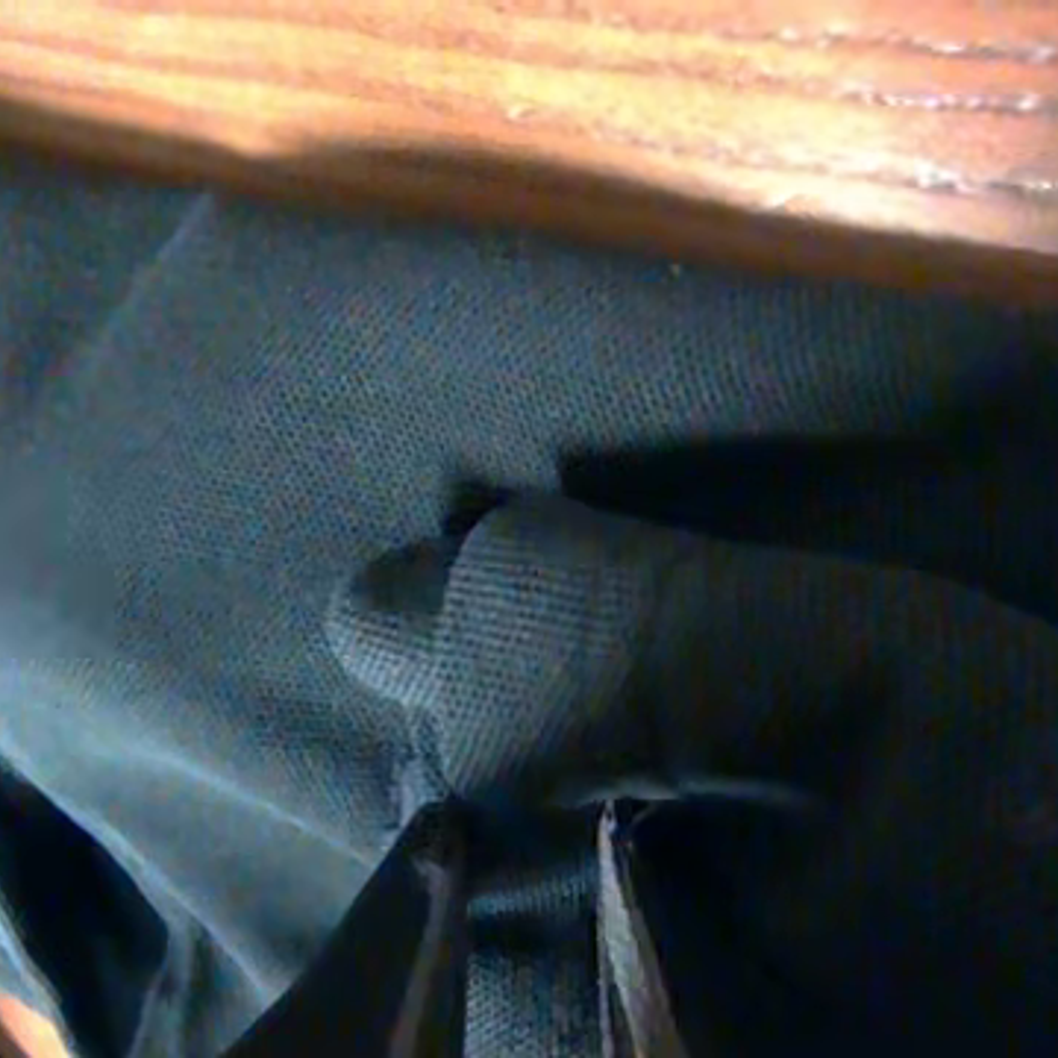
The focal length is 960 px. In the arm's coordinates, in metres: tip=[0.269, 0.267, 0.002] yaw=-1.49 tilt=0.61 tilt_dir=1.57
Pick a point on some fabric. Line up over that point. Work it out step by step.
Fabric: pixel (333, 518)
Spot straight below the gripper: (527, 874)
Error right in the image ≈ -0.021 m
Error up in the image ≈ 0.035 m
Image right, in the arm's axes = (cos(yaw), sin(yaw)) = (cos(-1.49), sin(-1.49)) = (0.081, -0.997)
Image up, in the arm's axes = (-sin(yaw), cos(yaw)) = (0.997, 0.081)
Move = error right * image right + error up * image up = -0.021 * (0.081, -0.997) + 0.035 * (0.997, 0.081) = (0.033, 0.024) m
Goal = tip + move = (0.269, 0.267) + (0.033, 0.024) = (0.302, 0.291) m
Length of the move = sqrt(0.033^2 + 0.024^2) = 0.041 m
Lined up before the move (within 0.02 m)? 0.041 >= 0.02, so no
